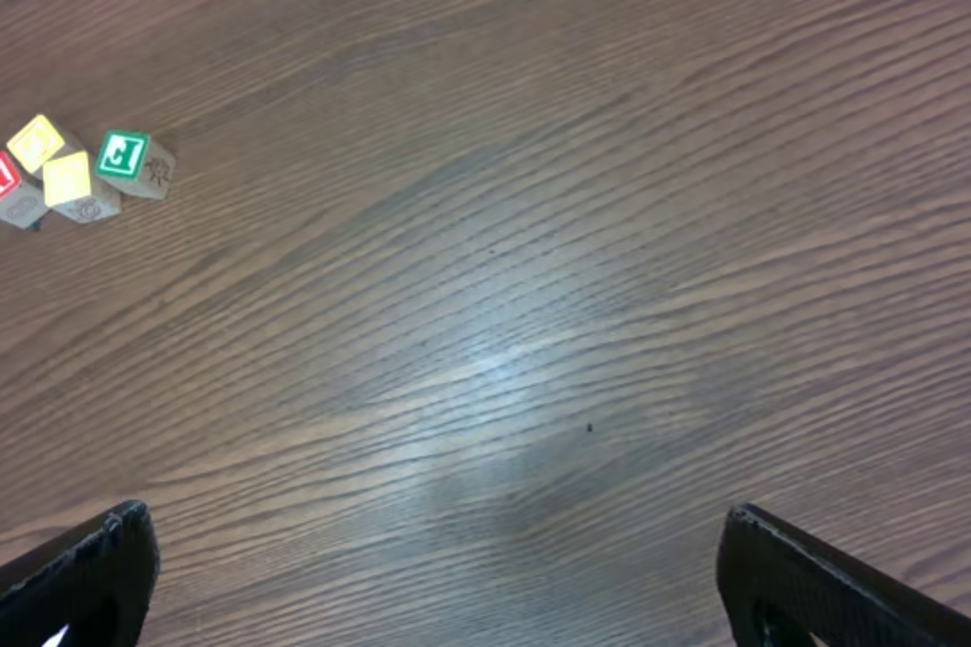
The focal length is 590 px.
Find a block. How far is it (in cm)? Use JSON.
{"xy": [81, 196], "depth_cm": 34.9}
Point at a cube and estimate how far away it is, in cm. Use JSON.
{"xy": [137, 162], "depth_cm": 34.7}
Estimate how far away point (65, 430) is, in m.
0.352
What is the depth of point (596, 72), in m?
0.351
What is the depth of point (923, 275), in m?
0.302
